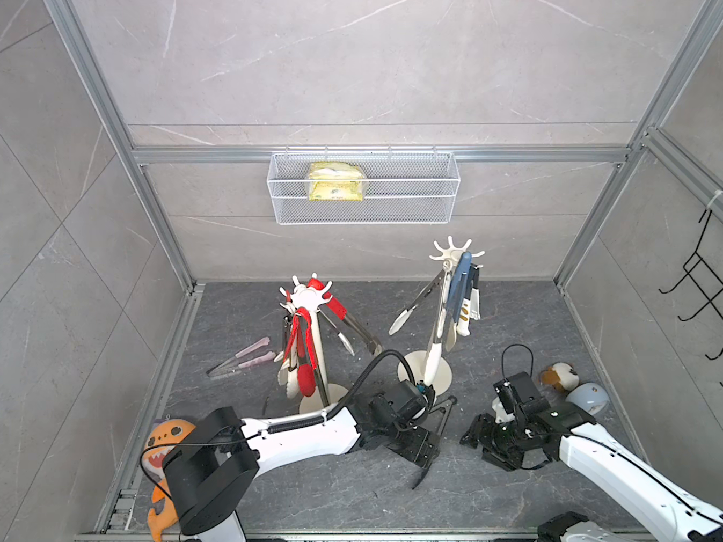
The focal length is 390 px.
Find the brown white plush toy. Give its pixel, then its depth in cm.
(562, 374), 99.0 cm
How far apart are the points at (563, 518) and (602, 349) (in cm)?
59.8
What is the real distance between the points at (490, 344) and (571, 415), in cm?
49.8
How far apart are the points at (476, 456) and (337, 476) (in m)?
0.316
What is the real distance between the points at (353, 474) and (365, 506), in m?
0.069
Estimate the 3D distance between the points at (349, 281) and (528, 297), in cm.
55.4
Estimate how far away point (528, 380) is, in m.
0.677
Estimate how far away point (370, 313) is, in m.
1.153
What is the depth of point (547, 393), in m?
0.987
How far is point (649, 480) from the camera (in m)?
0.478
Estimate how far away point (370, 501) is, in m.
0.824
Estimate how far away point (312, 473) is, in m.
0.863
